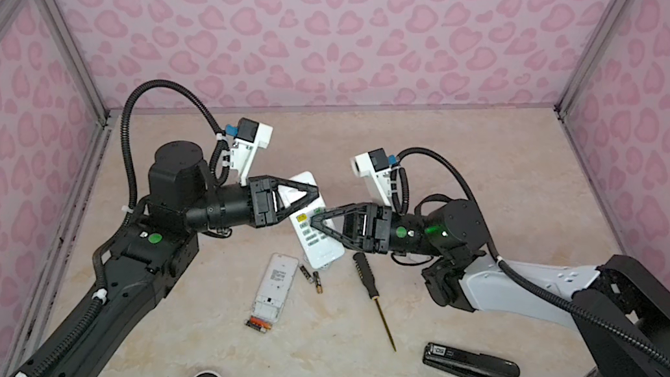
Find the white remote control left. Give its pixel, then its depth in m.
(278, 277), 0.923 m
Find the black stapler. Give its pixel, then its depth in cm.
(500, 374), 79.4 cm
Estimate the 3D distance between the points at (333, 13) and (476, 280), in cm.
65.6
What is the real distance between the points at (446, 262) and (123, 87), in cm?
89.9
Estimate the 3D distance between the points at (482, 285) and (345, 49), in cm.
66.4
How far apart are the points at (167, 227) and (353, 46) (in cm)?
69.2
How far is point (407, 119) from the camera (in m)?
1.212
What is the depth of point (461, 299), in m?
0.664
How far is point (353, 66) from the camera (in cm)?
116.4
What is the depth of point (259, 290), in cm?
91.6
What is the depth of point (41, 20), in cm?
100.8
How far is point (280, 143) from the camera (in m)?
1.162
